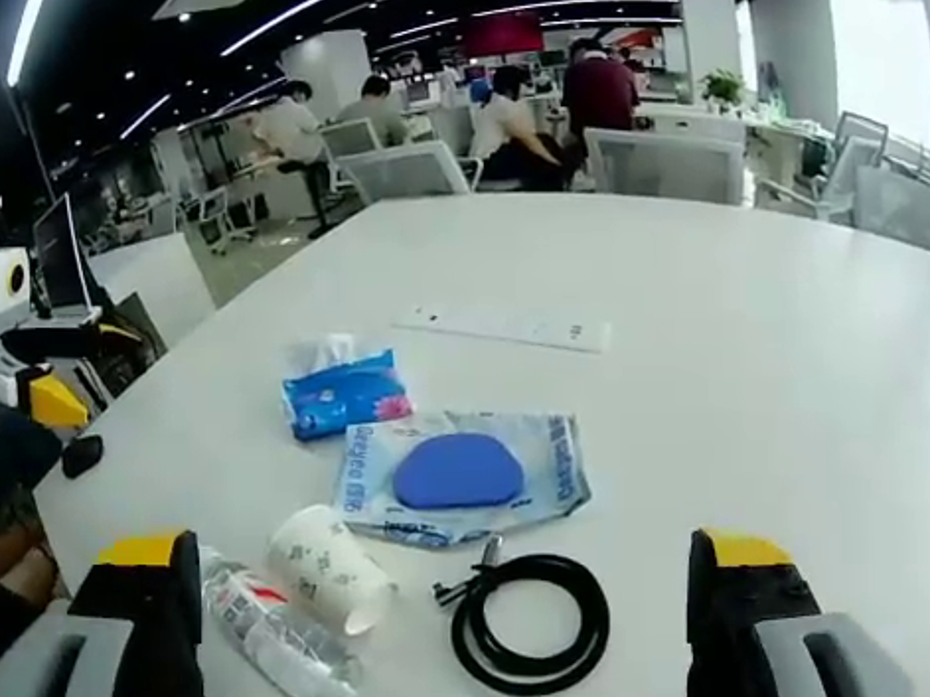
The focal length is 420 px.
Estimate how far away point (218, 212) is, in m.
4.26
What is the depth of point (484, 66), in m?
2.93
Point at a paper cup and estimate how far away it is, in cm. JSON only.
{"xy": [316, 555], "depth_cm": 26.4}
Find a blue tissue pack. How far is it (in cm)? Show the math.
Pixel: (348, 393)
Opposite edges: (289, 415), (399, 382)
Size in pixels = sqrt((399 - 289)**2 + (415 - 382)**2) = 115 px
Real size ~ 12.8 cm
Distance from the camera = focal length * real size / size in pixels = 420 * 12.8 / 115 = 46.7 cm
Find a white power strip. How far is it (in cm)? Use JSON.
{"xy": [470, 322], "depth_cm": 57.9}
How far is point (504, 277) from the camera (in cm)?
67.1
